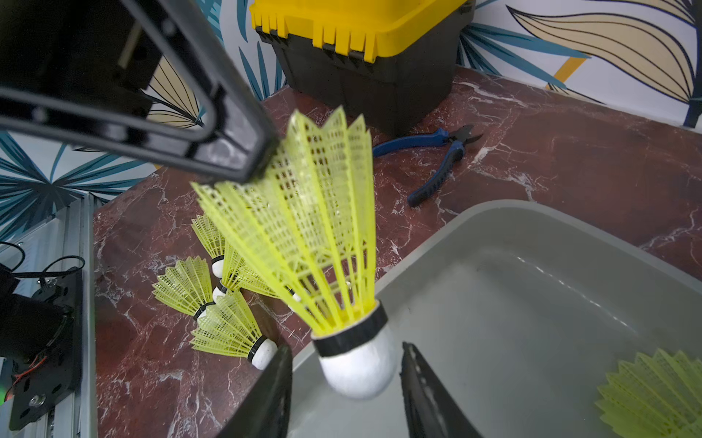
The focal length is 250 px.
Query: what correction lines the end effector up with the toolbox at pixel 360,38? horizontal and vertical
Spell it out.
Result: right: one centimetre, then up: thirteen centimetres
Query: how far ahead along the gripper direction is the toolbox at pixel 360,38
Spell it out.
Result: twenty-eight centimetres
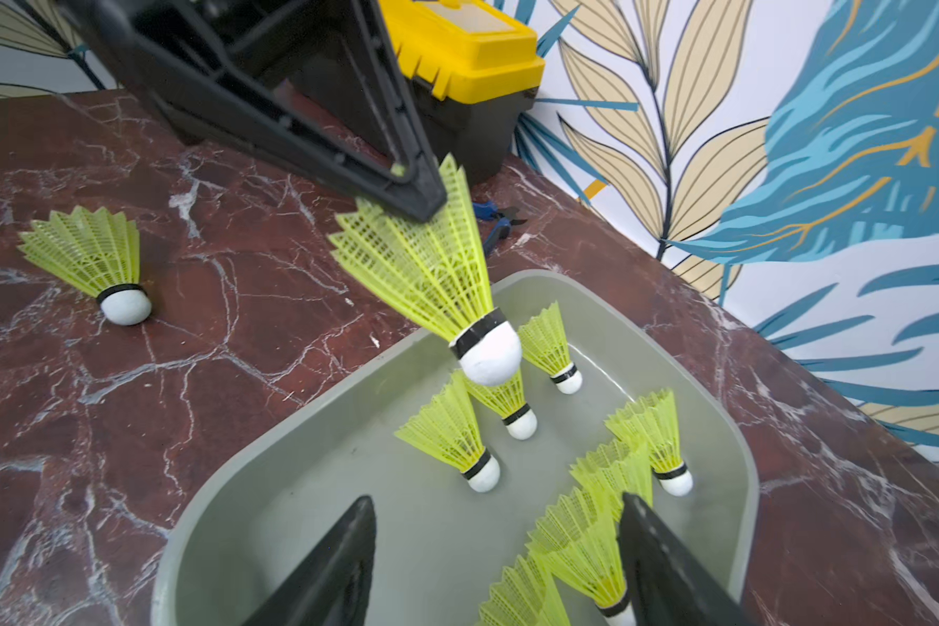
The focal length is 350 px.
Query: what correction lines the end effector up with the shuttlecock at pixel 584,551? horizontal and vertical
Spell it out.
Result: right: five centimetres, then down: fourteen centimetres
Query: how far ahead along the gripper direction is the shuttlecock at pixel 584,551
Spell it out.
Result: seven centimetres
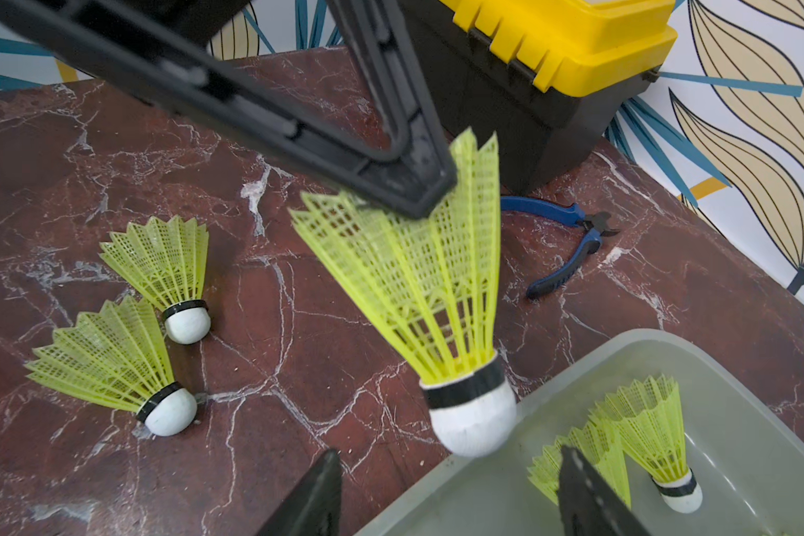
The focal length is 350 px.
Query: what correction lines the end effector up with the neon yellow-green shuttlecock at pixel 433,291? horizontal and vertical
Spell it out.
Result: left: zero centimetres, then up: four centimetres
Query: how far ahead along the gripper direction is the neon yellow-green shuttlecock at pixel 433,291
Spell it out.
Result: two centimetres
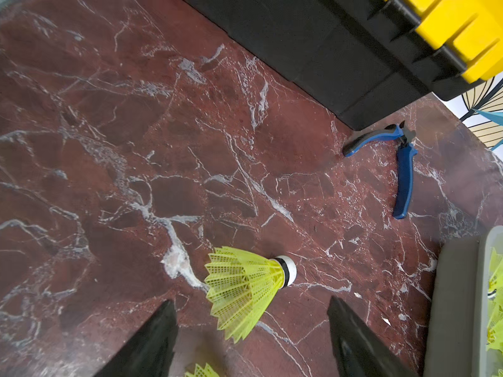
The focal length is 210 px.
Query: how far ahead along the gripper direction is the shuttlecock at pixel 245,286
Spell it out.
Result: six centimetres
